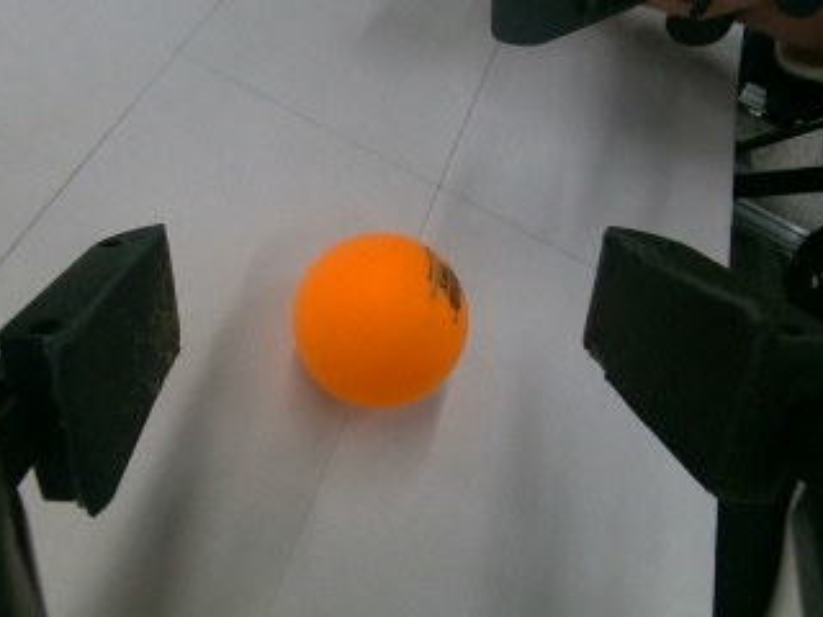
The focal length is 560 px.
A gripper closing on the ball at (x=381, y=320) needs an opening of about 3.7 centimetres.
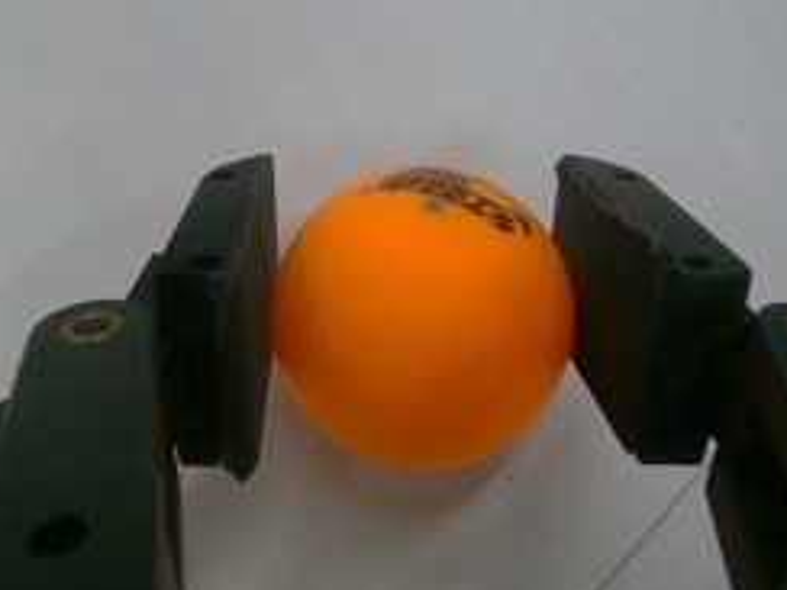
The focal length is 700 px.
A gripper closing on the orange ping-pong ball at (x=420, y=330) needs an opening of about 3.8 centimetres.
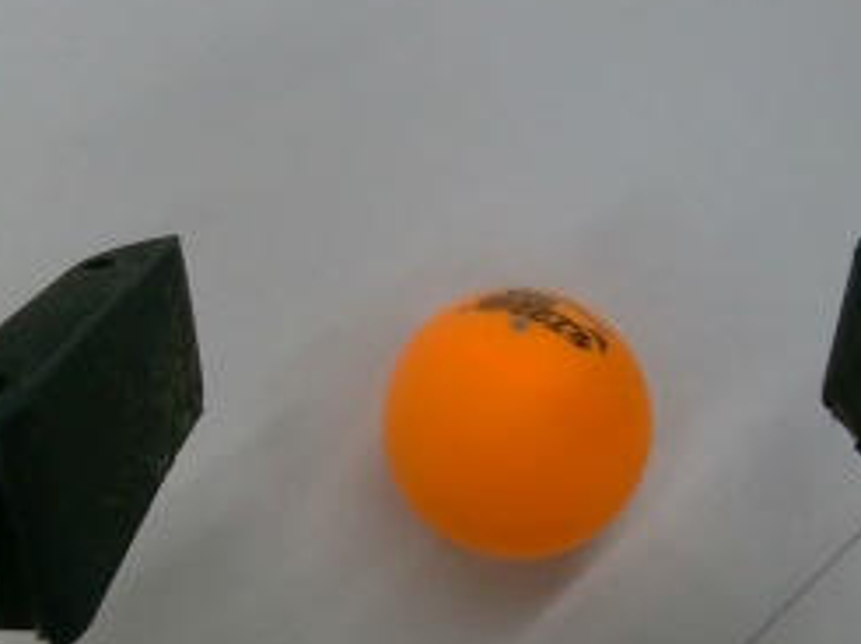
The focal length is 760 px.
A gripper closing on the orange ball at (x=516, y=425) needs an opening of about 3.8 centimetres.
